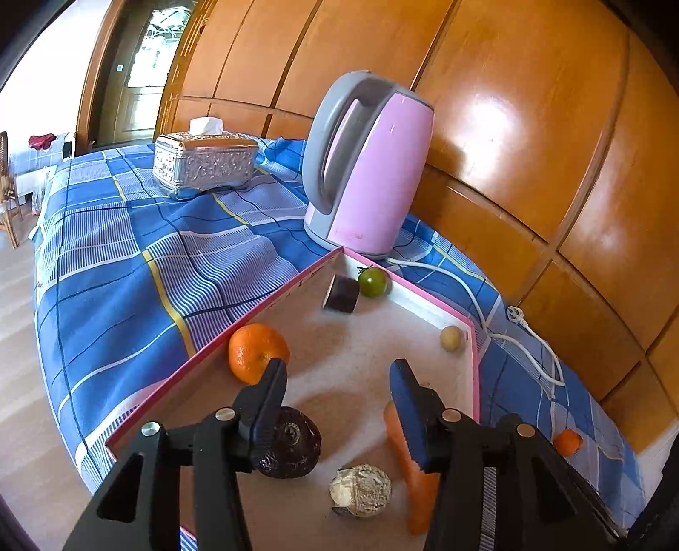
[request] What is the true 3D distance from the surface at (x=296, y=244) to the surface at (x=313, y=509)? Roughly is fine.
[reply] Approximately 0.30 m.
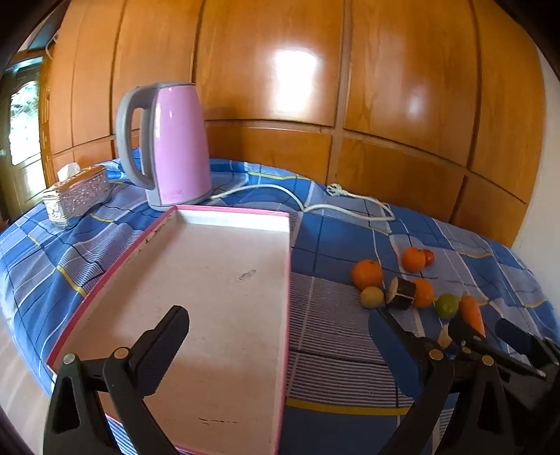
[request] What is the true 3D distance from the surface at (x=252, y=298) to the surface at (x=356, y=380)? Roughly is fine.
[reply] Approximately 0.13 m.
